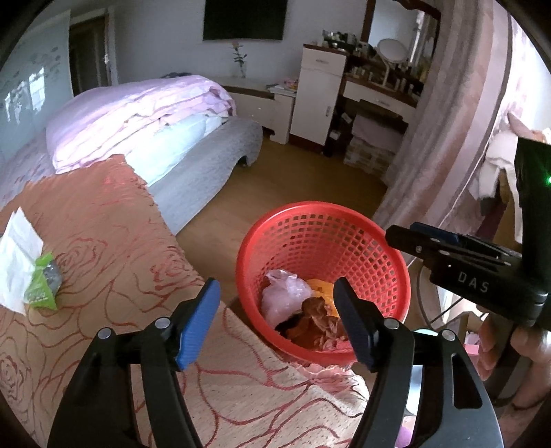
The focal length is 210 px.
* **camera depth of point (359, 148) (inches):** 52.2
* **distance from camera to point (143, 233) (inches):** 6.6
* **far object point (248, 275) vs point (383, 171):** point (383, 171)
* **point (416, 292) distance to camera (inches):** 31.8
* **farther of point (166, 178) and point (352, 141):** point (352, 141)
* **direct distance point (143, 233)–point (248, 275) (inches):** 4.7
